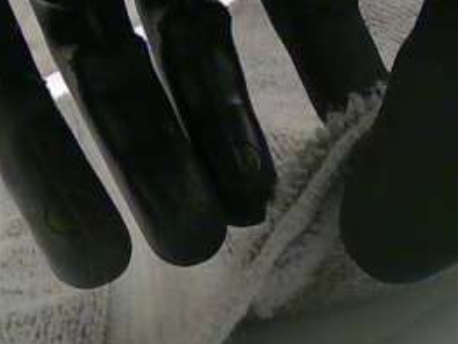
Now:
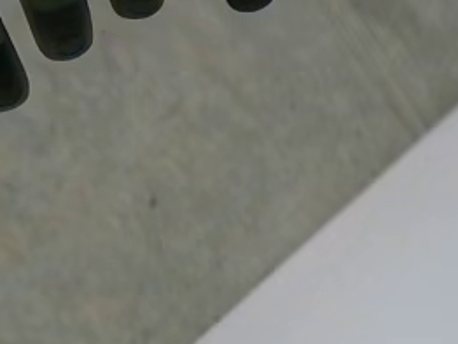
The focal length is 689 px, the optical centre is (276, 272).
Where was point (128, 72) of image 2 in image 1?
out of view
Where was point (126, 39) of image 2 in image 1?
out of view
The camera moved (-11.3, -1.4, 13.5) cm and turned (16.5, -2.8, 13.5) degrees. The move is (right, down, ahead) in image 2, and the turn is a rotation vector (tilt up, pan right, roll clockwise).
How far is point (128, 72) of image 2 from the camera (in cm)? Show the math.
In image 1: out of view, so can't triangulate
Depth by eye ~ 48.6 cm
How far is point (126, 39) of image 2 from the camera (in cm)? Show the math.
In image 1: out of view, so can't triangulate
Depth by eye ~ 48.3 cm
